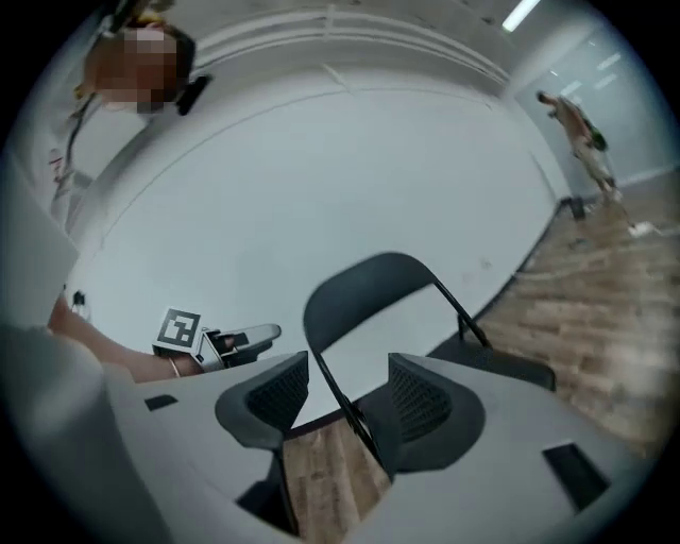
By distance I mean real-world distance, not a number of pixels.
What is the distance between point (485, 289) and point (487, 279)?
71 millimetres

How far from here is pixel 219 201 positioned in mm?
714

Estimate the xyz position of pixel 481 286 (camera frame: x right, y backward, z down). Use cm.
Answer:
(99.3, -92.3, 10.0)

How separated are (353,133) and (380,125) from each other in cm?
22.7

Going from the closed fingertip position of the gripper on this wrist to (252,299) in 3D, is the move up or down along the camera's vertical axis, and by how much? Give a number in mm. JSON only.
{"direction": "down", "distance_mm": 78}

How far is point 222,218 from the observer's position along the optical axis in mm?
713

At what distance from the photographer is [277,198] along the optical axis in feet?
2.458

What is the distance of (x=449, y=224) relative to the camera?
0.868 m

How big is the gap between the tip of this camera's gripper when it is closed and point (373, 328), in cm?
85.4

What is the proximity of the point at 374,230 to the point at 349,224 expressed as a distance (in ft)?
0.442

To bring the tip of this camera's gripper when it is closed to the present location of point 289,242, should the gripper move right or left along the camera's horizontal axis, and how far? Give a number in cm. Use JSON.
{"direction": "left", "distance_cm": 24.4}

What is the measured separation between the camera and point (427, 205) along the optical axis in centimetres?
84.9

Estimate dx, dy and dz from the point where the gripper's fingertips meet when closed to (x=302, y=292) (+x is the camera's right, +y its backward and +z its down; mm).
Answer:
(-182, -647, 45)

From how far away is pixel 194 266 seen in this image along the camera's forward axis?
682 mm

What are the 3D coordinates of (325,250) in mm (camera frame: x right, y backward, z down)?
(-78, -769, -107)

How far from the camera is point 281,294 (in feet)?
2.427

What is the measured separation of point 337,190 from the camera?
0.785m

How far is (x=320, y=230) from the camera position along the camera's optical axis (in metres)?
0.766

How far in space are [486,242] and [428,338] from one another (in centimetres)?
80.3

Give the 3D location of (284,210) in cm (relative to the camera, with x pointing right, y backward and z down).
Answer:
(-28.8, -75.0, -30.8)

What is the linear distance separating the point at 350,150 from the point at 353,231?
0.508m

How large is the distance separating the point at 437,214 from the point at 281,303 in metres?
1.010
